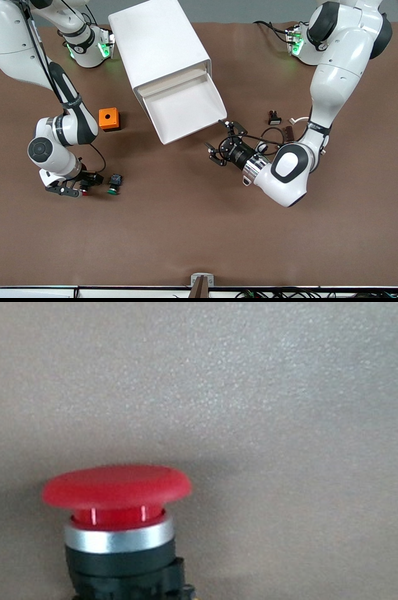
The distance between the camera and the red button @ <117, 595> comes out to 122 mm.
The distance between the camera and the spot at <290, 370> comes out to 152 mm.
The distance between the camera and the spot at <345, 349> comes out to 154 mm.
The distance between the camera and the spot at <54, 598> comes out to 146 mm.
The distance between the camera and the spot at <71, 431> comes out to 144 mm.
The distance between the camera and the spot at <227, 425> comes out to 150 mm.
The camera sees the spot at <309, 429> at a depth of 154 mm.
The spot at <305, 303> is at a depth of 151 mm.
